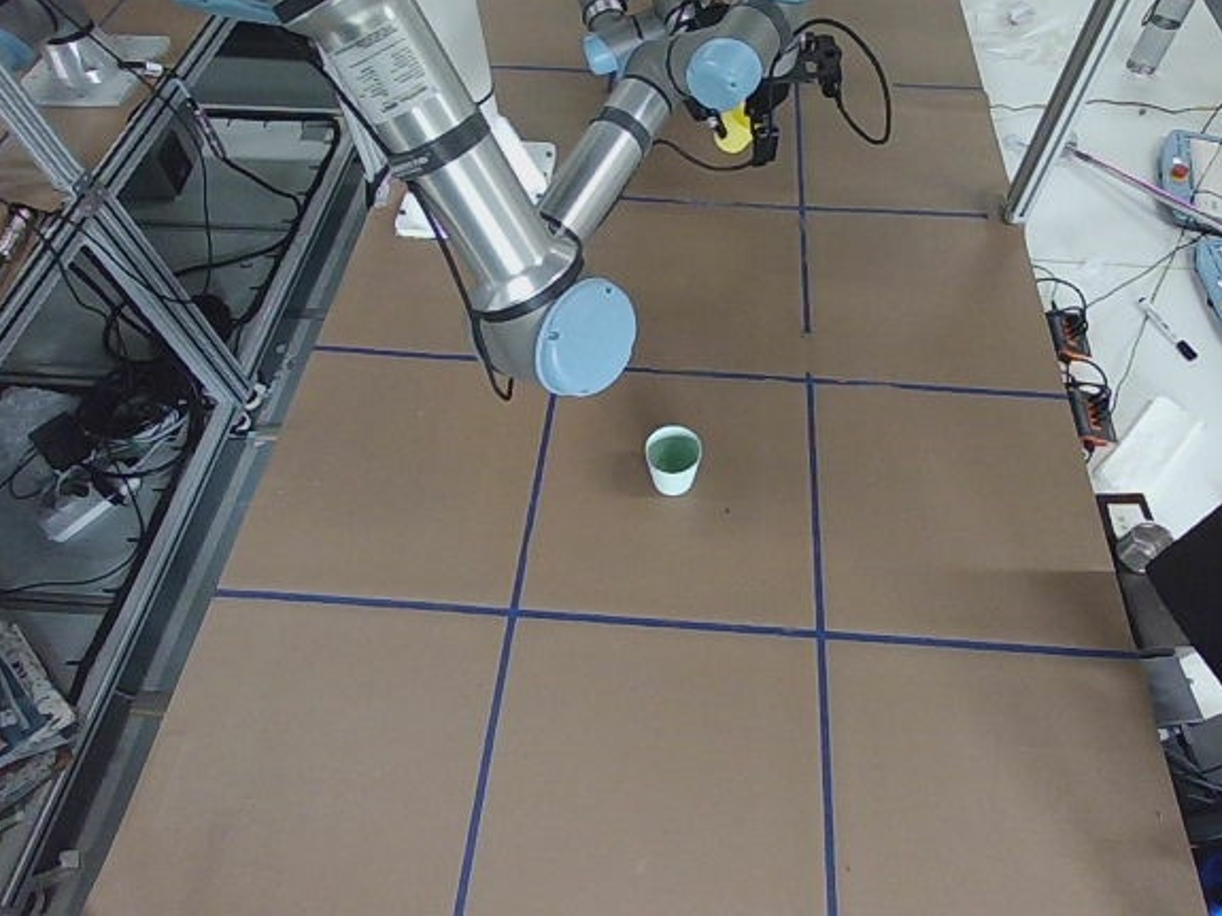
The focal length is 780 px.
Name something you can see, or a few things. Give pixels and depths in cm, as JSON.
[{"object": "green plastic cup", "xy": [672, 451], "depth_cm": 112.5}, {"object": "white folded paper towel", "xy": [1148, 458], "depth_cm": 126.2}, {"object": "stack of magazines", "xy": [30, 727], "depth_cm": 152.0}, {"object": "clear water bottle", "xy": [1169, 7], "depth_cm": 180.3}, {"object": "aluminium side frame rack", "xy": [149, 300], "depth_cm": 174.6}, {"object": "white power strip", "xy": [58, 526], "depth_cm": 186.8}]
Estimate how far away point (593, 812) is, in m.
0.89
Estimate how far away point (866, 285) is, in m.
1.35
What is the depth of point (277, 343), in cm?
232.9
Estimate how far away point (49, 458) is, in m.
1.96
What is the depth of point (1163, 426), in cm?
129.5
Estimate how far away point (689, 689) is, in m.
0.97
